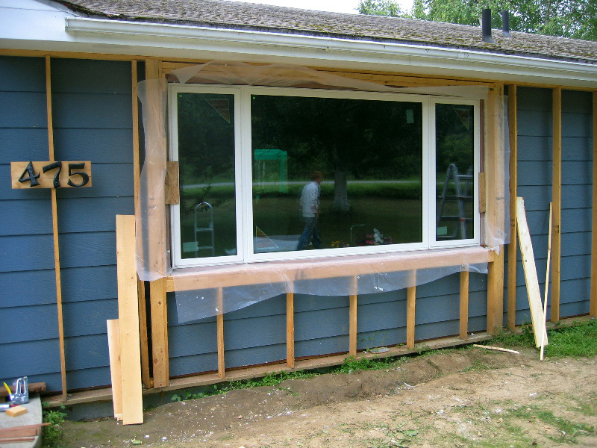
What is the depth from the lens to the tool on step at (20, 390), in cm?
346.5
